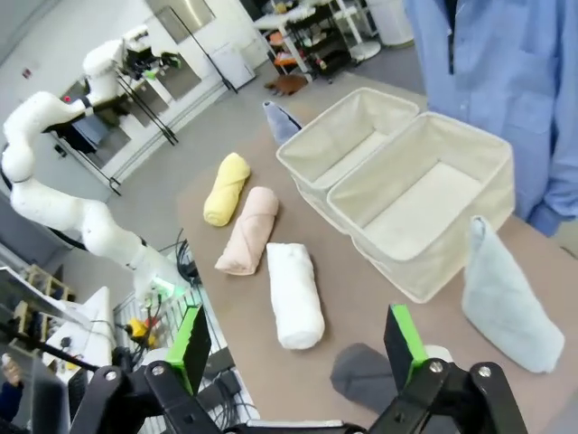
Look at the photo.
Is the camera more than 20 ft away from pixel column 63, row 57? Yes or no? No
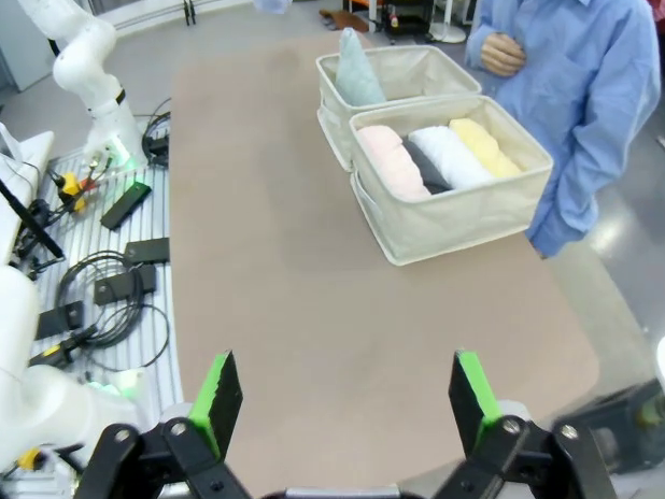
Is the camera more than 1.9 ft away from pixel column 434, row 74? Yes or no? Yes
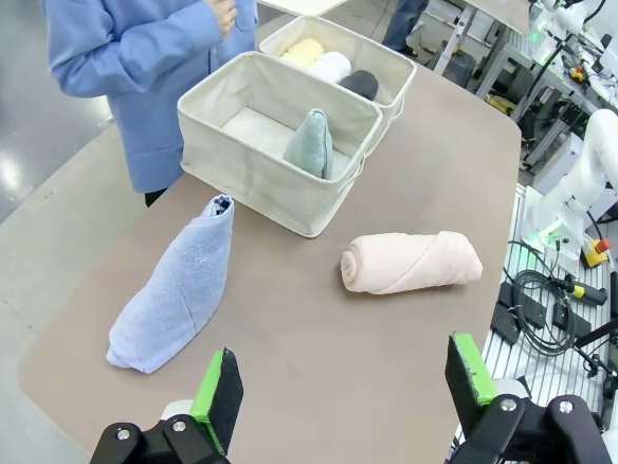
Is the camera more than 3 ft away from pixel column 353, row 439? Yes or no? No
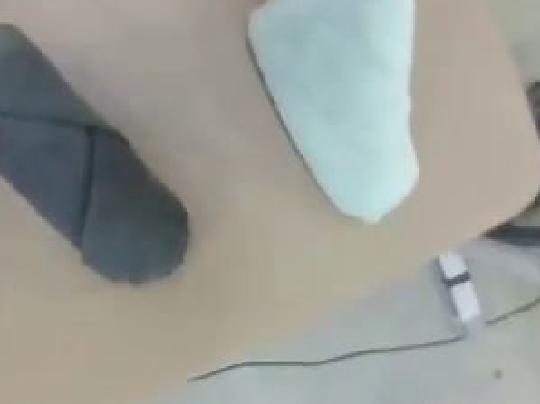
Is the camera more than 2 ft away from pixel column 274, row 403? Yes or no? Yes
